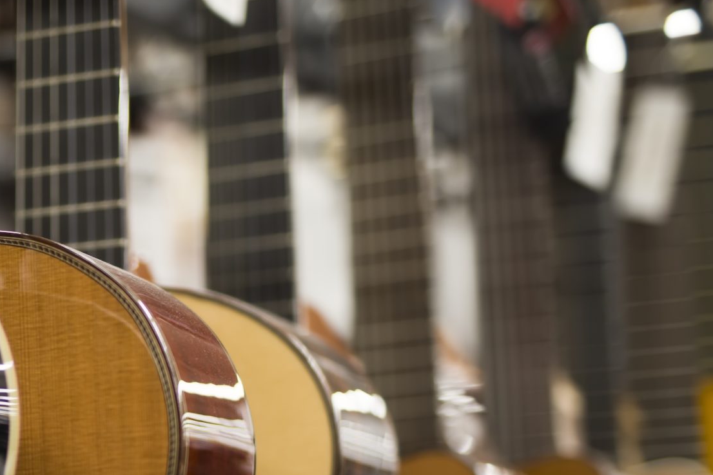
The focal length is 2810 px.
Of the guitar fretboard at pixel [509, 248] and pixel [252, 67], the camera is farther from the guitar fretboard at pixel [509, 248].
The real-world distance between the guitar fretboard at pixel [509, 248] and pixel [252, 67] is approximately 0.5 m.
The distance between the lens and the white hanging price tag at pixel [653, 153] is 2.5 m.
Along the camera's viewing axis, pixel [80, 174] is 1.7 m out.
